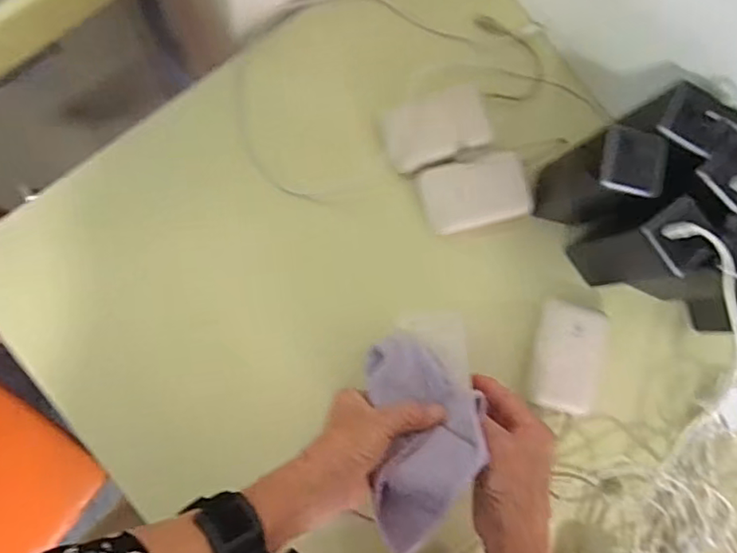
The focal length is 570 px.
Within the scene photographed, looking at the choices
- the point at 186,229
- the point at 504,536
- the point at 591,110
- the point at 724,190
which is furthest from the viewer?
the point at 591,110

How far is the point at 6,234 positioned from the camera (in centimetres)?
49.5

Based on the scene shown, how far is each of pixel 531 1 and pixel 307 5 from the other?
0.228m

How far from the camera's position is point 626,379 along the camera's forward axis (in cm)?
58.5

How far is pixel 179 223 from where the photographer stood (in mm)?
530

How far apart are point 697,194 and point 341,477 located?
362 millimetres

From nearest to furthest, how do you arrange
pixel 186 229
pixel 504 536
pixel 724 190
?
pixel 504 536
pixel 724 190
pixel 186 229

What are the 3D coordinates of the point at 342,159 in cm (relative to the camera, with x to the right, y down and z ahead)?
(-2.6, -11.1, 54.6)

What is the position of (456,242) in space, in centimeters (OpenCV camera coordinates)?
(8.4, -3.3, 55.8)

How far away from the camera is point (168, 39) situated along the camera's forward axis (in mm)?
726

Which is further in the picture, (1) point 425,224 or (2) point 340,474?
(1) point 425,224

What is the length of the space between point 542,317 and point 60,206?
0.459m

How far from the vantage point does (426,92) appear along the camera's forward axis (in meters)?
0.557

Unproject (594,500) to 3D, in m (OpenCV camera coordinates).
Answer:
(0.215, 0.214, 0.559)

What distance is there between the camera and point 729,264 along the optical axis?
0.434 metres

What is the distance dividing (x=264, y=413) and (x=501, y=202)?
0.304 m

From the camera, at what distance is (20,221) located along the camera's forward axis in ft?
1.630

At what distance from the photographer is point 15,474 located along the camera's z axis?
85.2 centimetres

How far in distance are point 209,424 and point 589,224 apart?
0.419 meters

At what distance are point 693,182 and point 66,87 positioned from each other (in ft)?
2.405

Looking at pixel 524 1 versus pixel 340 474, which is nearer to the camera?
pixel 340 474

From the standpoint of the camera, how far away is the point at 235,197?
53.9 cm
